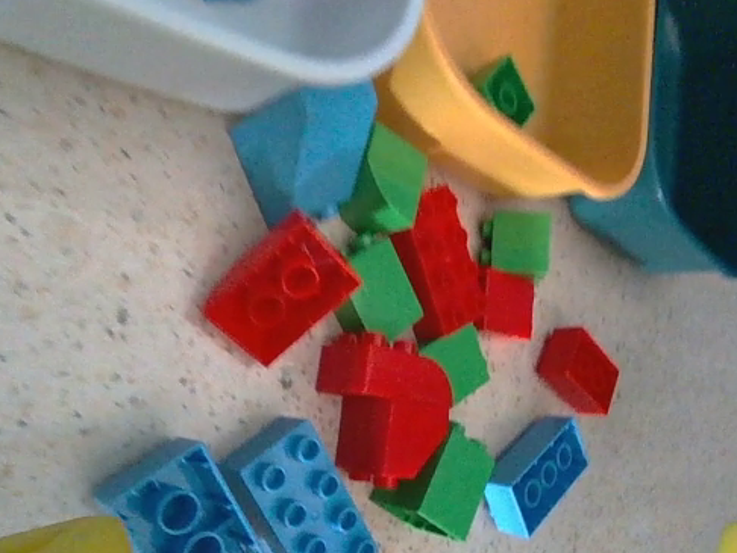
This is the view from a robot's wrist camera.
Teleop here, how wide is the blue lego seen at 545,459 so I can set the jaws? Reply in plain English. 4.1 centimeters wide.
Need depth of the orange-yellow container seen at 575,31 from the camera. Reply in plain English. The camera is 33.9 centimeters from the orange-yellow container seen at 575,31.
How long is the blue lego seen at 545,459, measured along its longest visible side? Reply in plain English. I'd guess 7.0 centimeters.
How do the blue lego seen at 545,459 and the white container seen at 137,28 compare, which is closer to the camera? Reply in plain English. Closer: the white container
